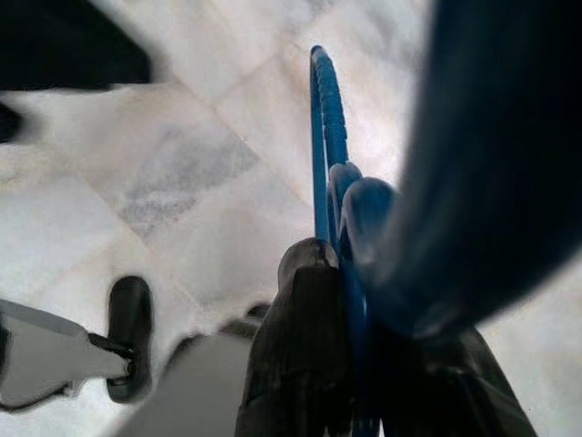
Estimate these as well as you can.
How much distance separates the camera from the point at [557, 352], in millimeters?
645 mm

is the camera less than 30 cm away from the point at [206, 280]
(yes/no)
No

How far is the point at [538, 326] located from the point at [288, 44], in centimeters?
68.5 cm

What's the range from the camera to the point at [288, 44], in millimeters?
717 mm

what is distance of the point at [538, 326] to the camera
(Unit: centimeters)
65.2 cm

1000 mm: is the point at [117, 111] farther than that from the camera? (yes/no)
No

